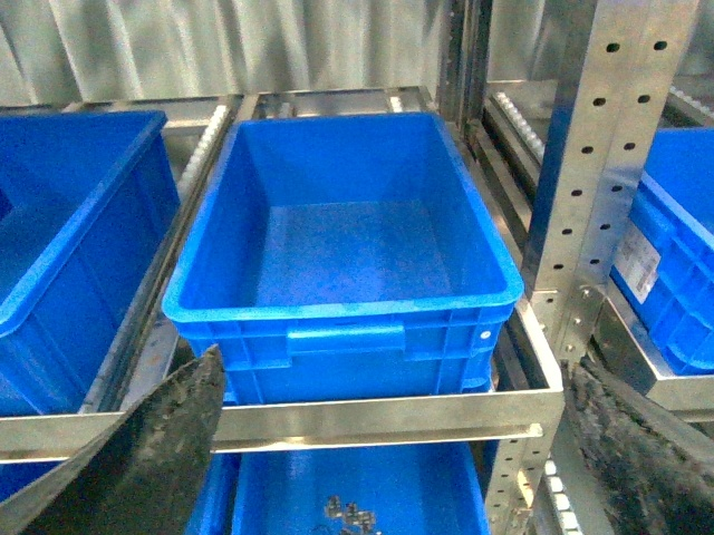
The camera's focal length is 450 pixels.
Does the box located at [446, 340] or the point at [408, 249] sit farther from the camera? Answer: The point at [408, 249] is further.
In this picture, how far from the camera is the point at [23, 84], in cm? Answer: Maybe 122.0 centimetres.
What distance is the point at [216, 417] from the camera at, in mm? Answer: Roughly 95 millimetres.
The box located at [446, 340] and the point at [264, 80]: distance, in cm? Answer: About 108.0 centimetres apart.
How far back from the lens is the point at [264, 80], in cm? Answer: Roughly 124.3 centimetres from the viewpoint.
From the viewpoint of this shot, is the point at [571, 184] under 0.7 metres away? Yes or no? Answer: Yes
